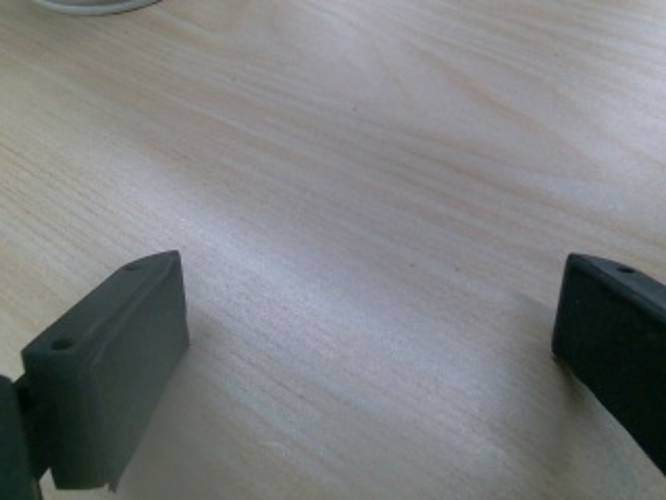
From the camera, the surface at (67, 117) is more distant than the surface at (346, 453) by 43 mm.
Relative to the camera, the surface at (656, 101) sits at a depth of 138 mm.
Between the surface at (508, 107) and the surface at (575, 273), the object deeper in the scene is the surface at (508, 107).
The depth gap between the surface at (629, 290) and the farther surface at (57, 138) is 62 mm.
